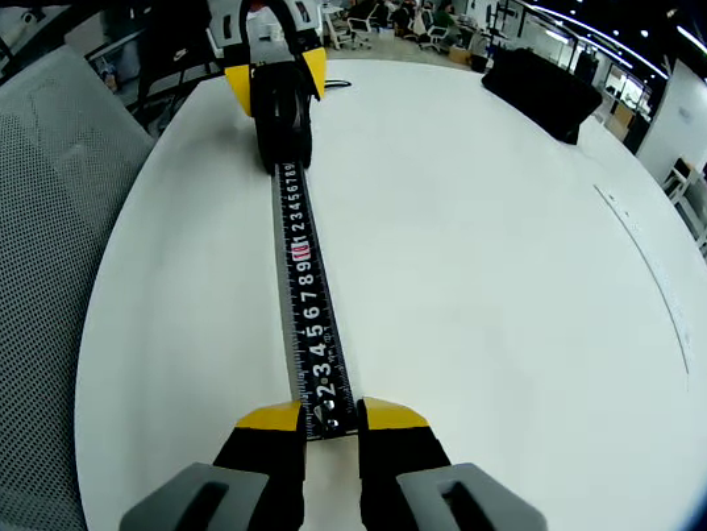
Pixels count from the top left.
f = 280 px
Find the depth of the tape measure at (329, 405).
11.0 cm
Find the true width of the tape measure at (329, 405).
2.2 cm
